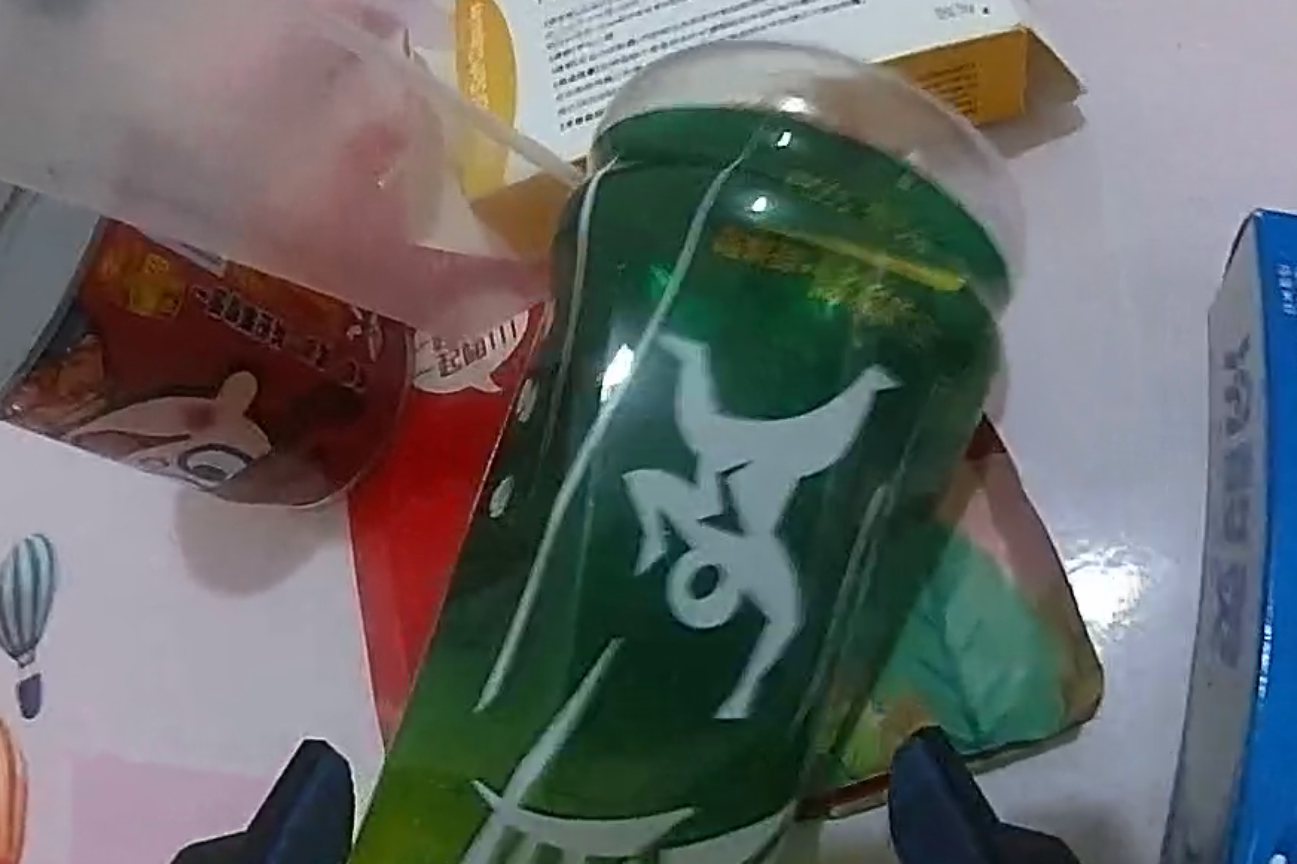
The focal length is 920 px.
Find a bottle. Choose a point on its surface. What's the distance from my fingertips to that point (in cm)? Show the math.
Where the fingertips would meet: pixel (621, 777), depth ≈ 12.9 cm
Bottle: pixel (702, 537), depth ≈ 11.2 cm
Forward = object depth − fingertip depth = 11.2 − 12.9 = -1.7 cm
Right of the fingertips ≈ 1.0 cm
Down from the fingertips ≈ -3.5 cm
Distance = √(forward² + right² + down²) = √((-1.7)² + 1.0² + (-3.5)²) = 4.0 cm
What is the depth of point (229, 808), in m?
0.206
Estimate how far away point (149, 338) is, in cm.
14.8
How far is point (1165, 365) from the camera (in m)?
0.147
